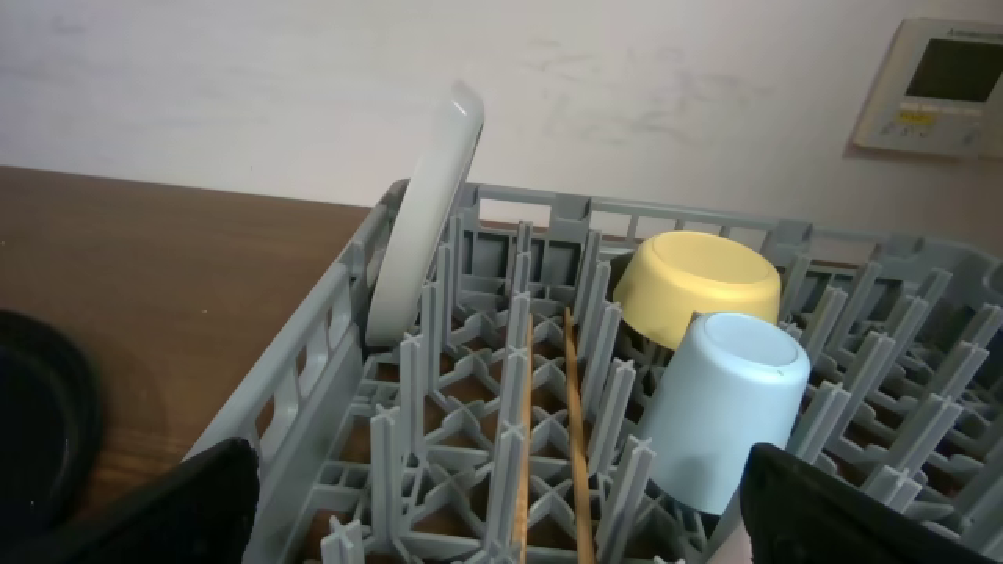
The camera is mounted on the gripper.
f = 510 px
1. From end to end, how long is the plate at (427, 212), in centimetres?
I make the plate at (427, 212) about 15.3 centimetres.
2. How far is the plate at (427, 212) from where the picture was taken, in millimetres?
Somewhere near 261 millimetres.
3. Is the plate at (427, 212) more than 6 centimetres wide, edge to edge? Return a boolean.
False
